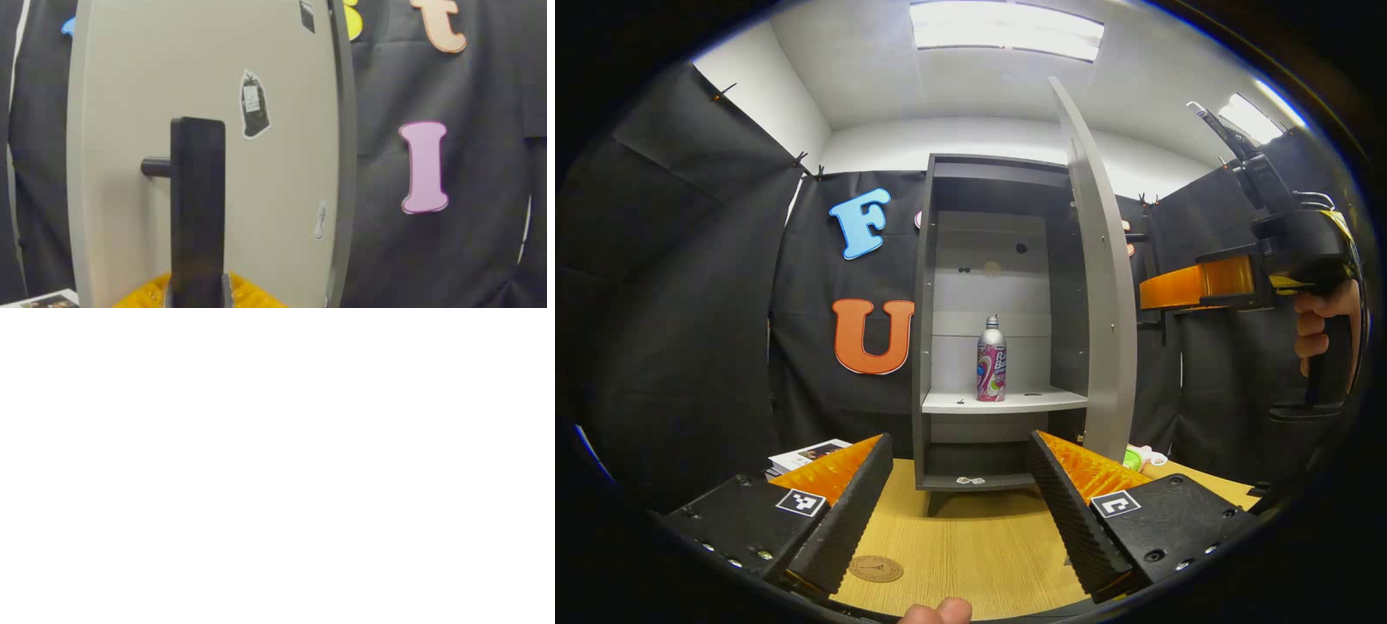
Estimate the distance from the camera to the spot at pixel (81, 183). Report lengths in centimetres. Number only.
11.2
Find the depth of the spot at pixel (40, 276). Report lengths in centimetres. Number only.
93.6
Estimate depth: the spot at pixel (335, 235). Report lengths in centimetres. Number only.
43.1
Is the spot at pixel (430, 287) located more distant from the camera compared to the spot at pixel (328, 141)? True or false?
True.
Work out how far the spot at pixel (464, 88) is from the camera's viewpoint. Report lengths in centimetres. Number only.
93.8
how far away is the spot at pixel (396, 179) from the spot at pixel (40, 276)
Report lengths in centimetres. Number only.
132.1
